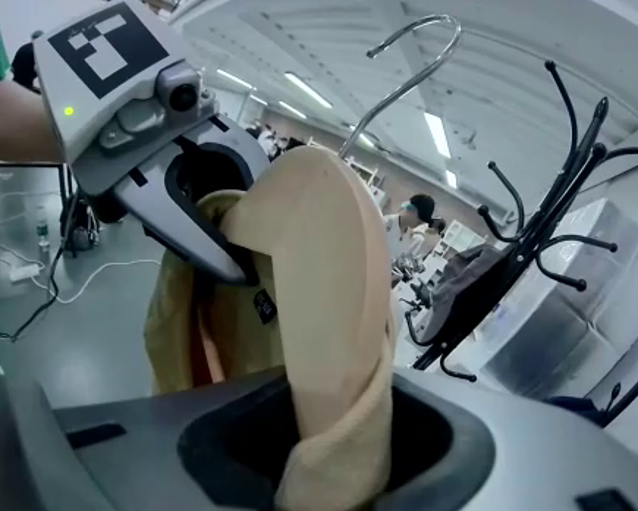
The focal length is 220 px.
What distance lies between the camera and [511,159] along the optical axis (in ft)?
7.11

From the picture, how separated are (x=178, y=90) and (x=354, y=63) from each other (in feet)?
11.12

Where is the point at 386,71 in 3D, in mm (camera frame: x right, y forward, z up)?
(773, 2147, 2257)

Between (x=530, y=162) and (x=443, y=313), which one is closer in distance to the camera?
(x=443, y=313)

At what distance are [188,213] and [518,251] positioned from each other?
0.50m

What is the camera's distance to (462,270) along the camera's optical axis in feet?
1.37

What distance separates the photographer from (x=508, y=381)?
0.51m

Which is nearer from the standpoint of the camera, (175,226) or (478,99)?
(175,226)

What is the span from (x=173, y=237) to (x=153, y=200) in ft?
0.08

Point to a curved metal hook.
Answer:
(412, 80)

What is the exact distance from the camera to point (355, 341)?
0.07 meters

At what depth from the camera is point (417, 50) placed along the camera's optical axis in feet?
4.64

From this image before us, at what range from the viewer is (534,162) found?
181.5 cm

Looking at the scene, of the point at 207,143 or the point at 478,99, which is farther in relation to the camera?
the point at 478,99

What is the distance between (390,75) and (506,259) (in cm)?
293.9

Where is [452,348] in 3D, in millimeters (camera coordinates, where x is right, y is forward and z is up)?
(299, 429, -215)

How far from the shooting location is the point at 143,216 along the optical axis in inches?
4.14

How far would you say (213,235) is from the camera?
0.12 m
